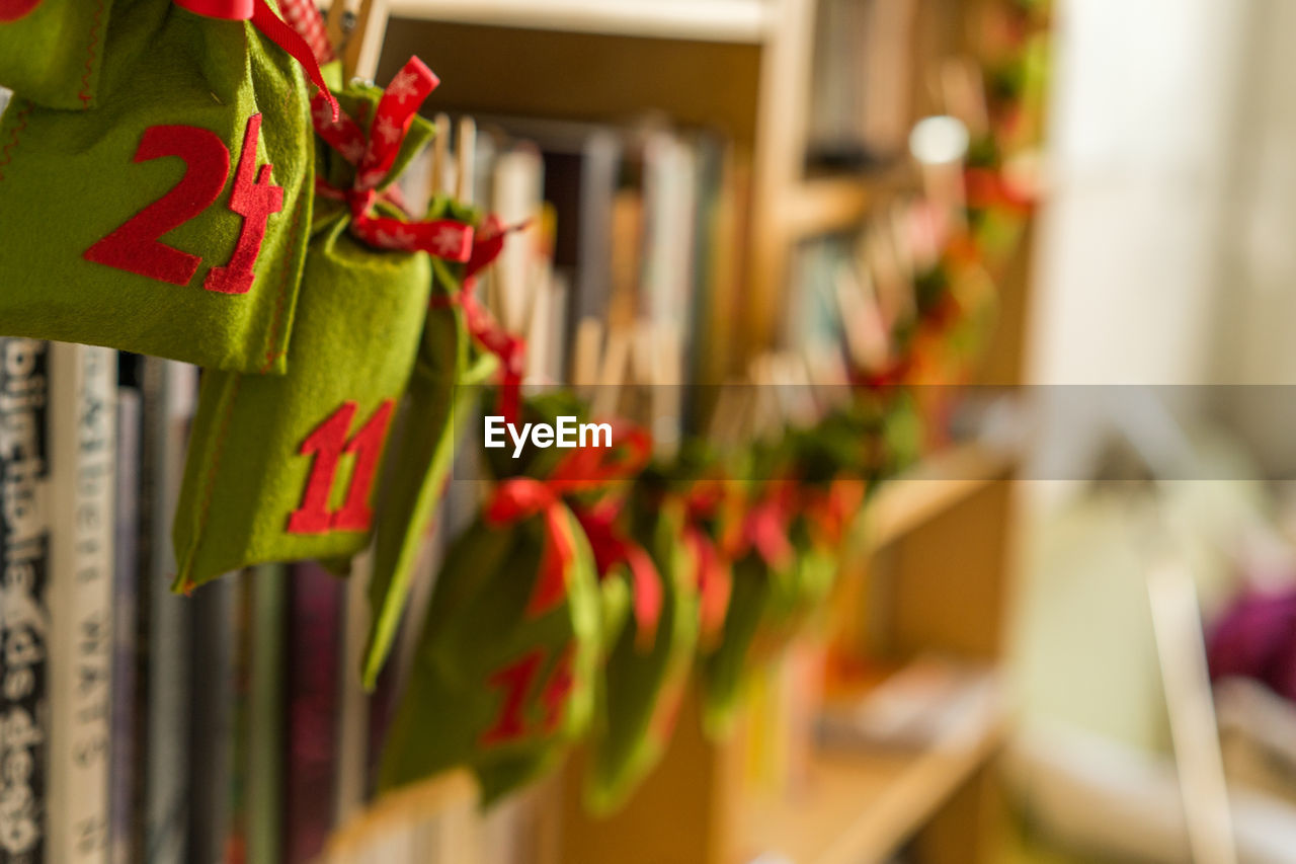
Measured end to end, the wooden clothespin at (861, 319) is approximately 7.0 centimeters.
